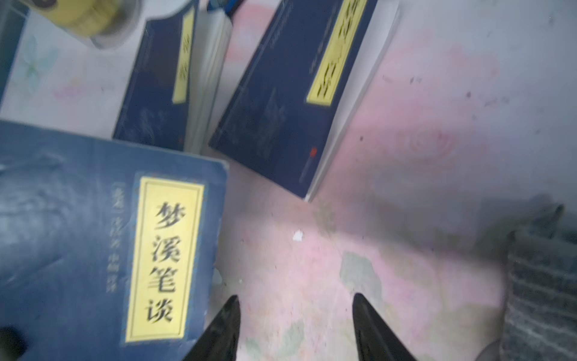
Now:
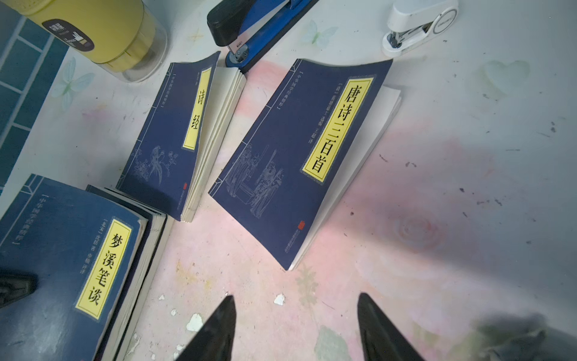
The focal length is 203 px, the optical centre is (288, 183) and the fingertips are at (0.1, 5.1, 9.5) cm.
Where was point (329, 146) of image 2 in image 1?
[333, 68]
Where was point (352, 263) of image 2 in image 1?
[367, 186]
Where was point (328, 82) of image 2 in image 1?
[322, 7]
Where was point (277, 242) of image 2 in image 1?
[290, 176]
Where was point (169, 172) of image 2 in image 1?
[162, 132]
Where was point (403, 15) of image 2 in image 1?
out of view
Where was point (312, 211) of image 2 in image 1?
[322, 137]
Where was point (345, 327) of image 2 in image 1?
[368, 247]
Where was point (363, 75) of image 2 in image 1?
out of view
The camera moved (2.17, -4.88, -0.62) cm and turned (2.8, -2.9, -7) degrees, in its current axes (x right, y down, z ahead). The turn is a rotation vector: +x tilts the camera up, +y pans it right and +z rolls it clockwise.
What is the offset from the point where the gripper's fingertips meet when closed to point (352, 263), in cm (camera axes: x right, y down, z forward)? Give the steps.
In image 1: (367, 186)
Lens distortion: small, but non-square pixels can throw off triangulation
Depth ~ 18.9 cm
Right of the camera ~ 6.0 cm
Down from the camera ~ 6.9 cm
From the fingertips = (right, down, depth) - fingertips = (6.0, 6.9, 18.9) - (0.1, 5.1, 9.5) = (5.9, 1.8, 9.4) cm
Between the fingers? no
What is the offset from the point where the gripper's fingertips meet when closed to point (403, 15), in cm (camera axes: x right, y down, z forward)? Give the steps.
In image 1: out of view, so can't triangulate
Depth ~ 18.4 cm
Right of the camera ~ 10.5 cm
Down from the camera ~ -14.3 cm
From the fingertips = (right, down, depth) - fingertips = (10.5, -14.3, 18.4) - (0.1, 5.1, 9.5) = (10.4, -19.4, 8.9) cm
Between the fingers? no
